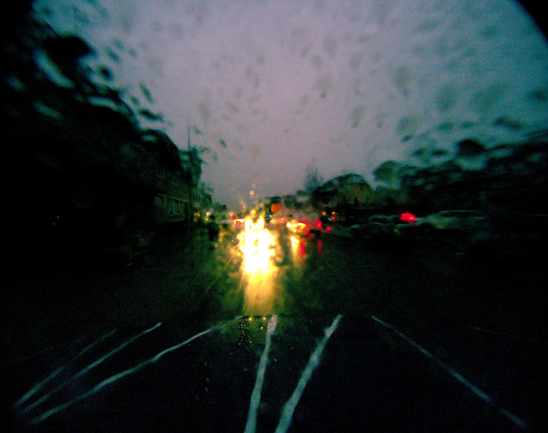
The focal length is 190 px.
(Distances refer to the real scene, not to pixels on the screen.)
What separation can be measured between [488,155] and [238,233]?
118 ft

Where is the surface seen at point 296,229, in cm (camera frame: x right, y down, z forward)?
(165, 84, 1513)

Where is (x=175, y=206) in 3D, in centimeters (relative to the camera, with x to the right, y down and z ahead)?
(-1037, -122, 2000)

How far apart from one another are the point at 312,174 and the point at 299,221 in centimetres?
930

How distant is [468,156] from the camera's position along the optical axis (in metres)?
30.0

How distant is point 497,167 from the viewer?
79.6 feet

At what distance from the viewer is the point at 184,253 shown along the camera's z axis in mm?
8686

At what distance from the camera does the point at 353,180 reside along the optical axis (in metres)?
45.2

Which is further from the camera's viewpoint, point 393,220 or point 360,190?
point 360,190

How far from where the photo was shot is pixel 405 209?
27705mm

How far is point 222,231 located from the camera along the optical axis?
17234 millimetres

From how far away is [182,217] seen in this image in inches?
855

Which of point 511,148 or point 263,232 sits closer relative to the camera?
point 263,232

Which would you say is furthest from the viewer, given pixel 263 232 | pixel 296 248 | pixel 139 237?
pixel 263 232

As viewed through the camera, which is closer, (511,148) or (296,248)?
(296,248)

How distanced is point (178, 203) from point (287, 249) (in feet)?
53.0

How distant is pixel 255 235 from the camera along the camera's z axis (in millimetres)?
20661

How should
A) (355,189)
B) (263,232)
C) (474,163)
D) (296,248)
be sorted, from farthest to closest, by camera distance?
(355,189)
(474,163)
(263,232)
(296,248)

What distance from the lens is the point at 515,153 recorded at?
77.6 ft

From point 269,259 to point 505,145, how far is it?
37.7m

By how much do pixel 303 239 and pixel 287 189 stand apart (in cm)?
2600

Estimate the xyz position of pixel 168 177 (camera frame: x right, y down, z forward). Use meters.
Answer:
(-9.72, -3.71, 17.59)

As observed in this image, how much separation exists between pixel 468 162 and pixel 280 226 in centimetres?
3057
